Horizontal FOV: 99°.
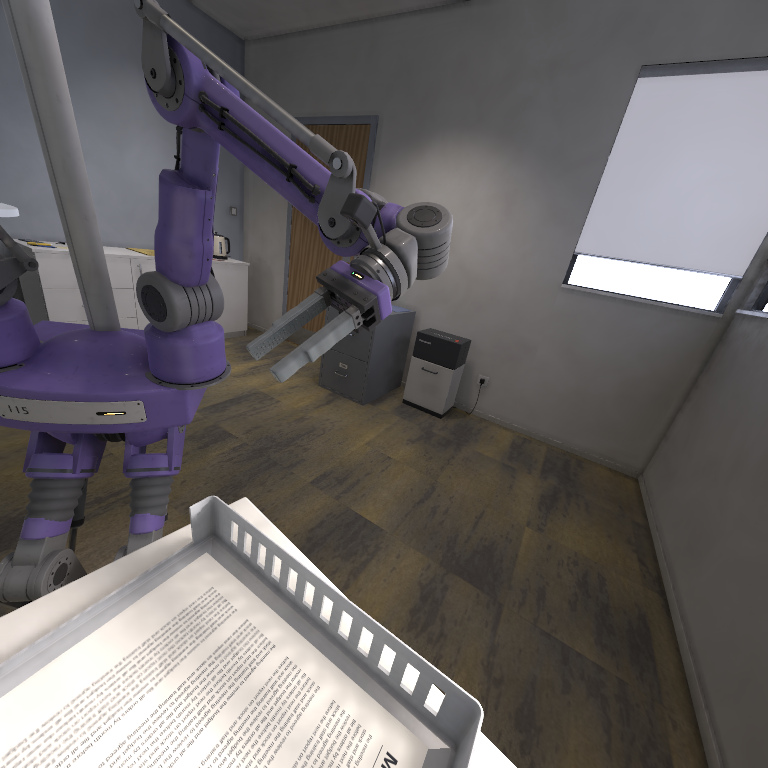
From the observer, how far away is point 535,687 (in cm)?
100.8

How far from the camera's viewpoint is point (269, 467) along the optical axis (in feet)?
5.655

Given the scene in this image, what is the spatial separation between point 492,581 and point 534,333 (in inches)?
67.19

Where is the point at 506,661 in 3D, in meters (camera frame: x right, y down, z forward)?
(0.398, 0.902, 1.062)

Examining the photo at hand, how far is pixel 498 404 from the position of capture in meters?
2.646

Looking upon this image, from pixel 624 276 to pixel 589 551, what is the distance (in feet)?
5.495

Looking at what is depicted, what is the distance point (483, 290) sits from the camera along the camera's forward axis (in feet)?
8.175

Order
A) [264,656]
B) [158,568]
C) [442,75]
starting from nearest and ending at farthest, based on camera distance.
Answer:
[264,656] < [158,568] < [442,75]

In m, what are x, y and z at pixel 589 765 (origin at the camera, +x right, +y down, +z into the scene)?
(0.544, 1.011, 0.865)

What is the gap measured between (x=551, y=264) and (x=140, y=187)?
11.029 feet

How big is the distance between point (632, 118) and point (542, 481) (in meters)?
2.166

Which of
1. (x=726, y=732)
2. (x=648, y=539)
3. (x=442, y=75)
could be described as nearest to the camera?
(x=726, y=732)

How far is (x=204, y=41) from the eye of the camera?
2803 millimetres

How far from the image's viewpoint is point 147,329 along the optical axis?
65.5 centimetres

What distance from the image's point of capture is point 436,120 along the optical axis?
7.788ft

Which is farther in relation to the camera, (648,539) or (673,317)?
(673,317)

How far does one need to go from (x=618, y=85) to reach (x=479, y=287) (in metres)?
1.296

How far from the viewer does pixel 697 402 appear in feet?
6.099

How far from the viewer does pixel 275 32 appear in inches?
111.57

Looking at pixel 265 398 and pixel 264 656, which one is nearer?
pixel 264 656

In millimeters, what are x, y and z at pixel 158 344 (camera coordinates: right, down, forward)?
(-439, -77, 635)

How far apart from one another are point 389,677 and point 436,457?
1.821m
